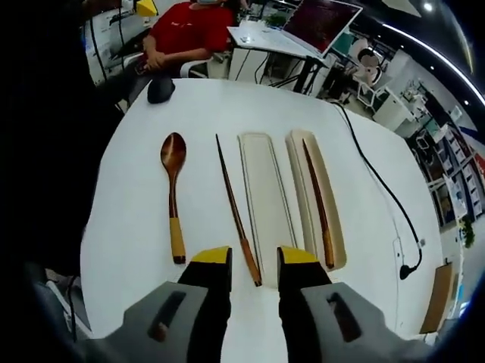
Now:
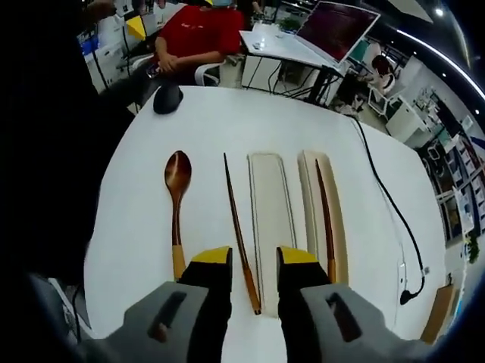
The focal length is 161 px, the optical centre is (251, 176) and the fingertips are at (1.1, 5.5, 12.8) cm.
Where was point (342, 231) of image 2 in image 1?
[334, 206]
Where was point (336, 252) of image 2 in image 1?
[330, 226]
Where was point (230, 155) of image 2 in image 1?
[222, 136]
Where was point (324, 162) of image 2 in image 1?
[311, 141]
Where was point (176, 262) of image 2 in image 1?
[173, 235]
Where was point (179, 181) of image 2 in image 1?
[174, 160]
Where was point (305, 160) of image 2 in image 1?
[293, 140]
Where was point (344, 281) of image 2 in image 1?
[342, 259]
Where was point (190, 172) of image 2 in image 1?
[185, 150]
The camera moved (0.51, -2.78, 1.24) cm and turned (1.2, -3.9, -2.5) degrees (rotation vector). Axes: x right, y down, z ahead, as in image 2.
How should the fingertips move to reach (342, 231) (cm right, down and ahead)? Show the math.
Same point in image 1: (334, 206)
Lens distortion: too large to triangulate
Depth: about 19.0 cm
Right of the camera: about 12.9 cm
Down from the camera: about 7.8 cm
From the fingertips = (right, down, depth) - fingertips = (12.9, 7.8, 19.0) - (1.1, 5.5, 12.8) = (11.8, 2.3, 6.2) cm
Would the fingertips close on that exact spot? no
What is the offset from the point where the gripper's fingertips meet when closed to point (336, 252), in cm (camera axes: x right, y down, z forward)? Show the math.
Same point in image 1: (330, 226)
Lens distortion: too large to triangulate
Depth: about 18.3 cm
Right of the camera: about 11.9 cm
Down from the camera: about 10.6 cm
From the fingertips = (right, down, depth) - fingertips = (11.9, 10.6, 18.3) - (1.1, 5.5, 12.8) = (10.8, 5.1, 5.5) cm
Would the fingertips close on that exact spot? no
